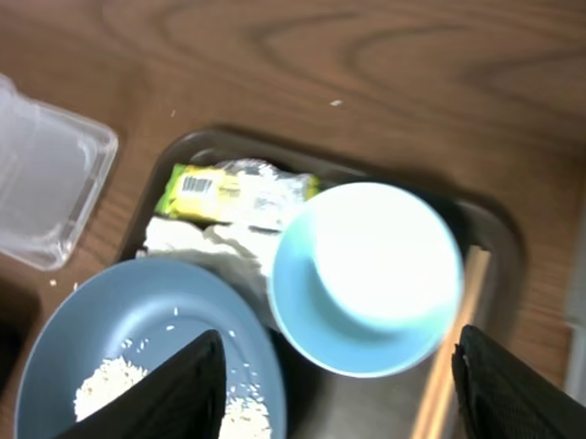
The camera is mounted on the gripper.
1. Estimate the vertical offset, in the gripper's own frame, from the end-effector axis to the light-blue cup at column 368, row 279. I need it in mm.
90 mm down.
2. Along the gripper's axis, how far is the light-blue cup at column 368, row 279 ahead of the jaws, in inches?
6.8 in.
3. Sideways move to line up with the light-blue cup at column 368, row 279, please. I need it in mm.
24 mm right.
